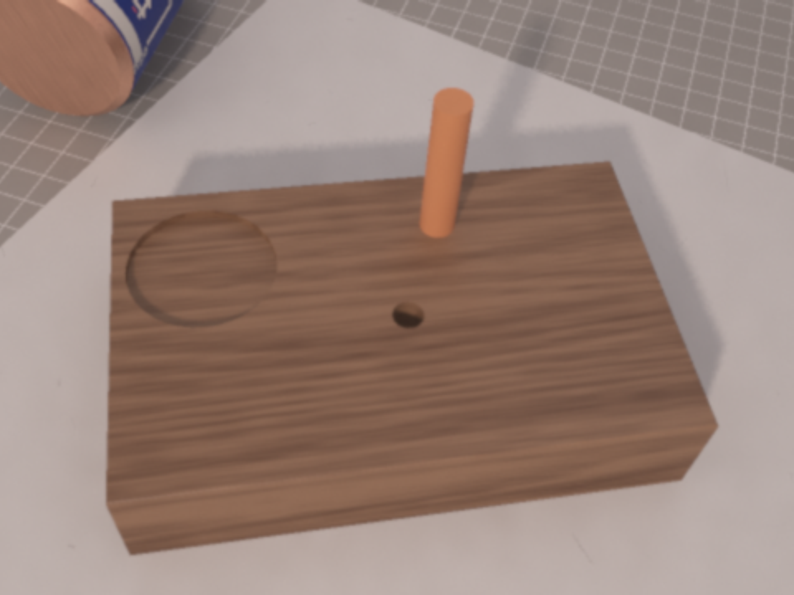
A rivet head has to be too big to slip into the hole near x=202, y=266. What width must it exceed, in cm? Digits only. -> 5.2
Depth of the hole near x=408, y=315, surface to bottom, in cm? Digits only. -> 1.2
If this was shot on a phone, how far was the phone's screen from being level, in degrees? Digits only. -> 36
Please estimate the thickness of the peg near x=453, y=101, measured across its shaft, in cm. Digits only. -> 1.3
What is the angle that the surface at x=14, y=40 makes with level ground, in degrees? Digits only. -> 90
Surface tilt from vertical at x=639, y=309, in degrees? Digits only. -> 90
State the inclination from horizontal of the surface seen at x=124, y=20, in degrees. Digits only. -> 65
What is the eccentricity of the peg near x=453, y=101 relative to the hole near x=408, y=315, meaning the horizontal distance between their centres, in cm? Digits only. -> 4.3
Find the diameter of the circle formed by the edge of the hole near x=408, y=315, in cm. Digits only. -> 1.1
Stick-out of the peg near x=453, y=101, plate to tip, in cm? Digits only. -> 6.0
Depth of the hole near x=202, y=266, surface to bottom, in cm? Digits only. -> 0.4
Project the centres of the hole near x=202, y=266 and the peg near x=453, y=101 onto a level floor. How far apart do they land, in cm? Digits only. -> 8.7
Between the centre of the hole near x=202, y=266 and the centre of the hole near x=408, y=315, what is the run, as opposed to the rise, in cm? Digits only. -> 7.5
